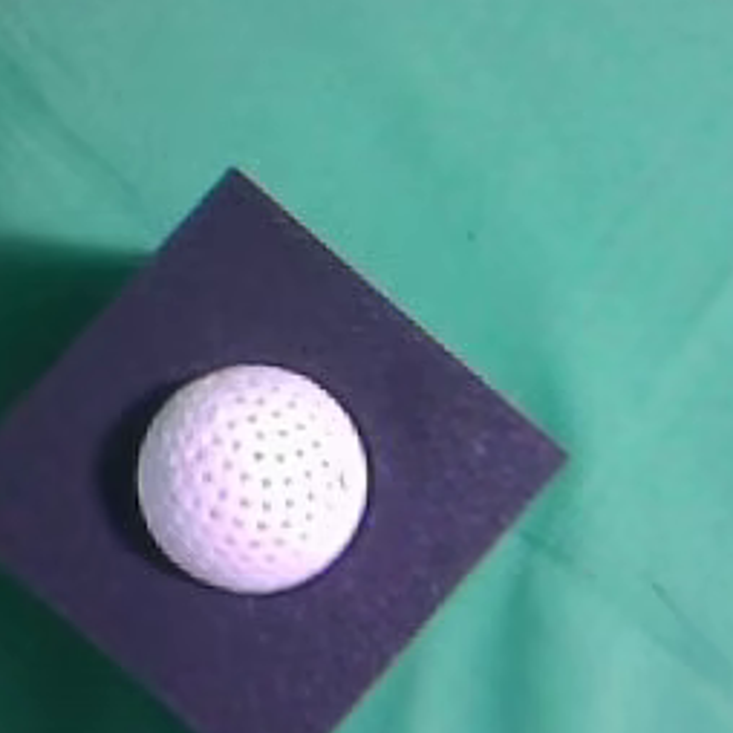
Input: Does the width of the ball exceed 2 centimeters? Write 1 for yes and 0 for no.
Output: 1
